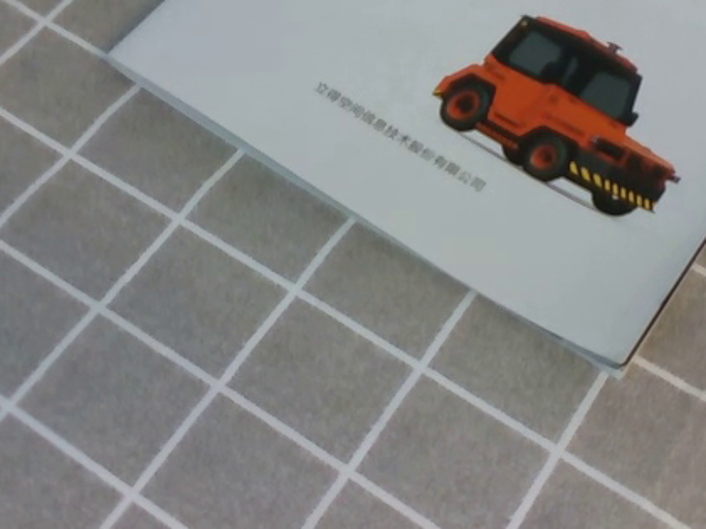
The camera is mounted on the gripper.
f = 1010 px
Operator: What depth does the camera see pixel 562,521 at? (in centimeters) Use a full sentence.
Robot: From where the picture was taken, pixel 562,521 is about 29 centimeters away.
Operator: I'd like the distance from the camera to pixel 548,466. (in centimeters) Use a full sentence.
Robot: Pixel 548,466 sits 29 centimeters from the camera.
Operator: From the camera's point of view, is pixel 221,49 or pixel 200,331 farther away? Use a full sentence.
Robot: Between pixel 200,331 and pixel 221,49, the object deeper in the scene is pixel 221,49.
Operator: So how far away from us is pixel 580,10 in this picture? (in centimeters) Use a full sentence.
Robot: Pixel 580,10 is at a depth of 37 centimeters.
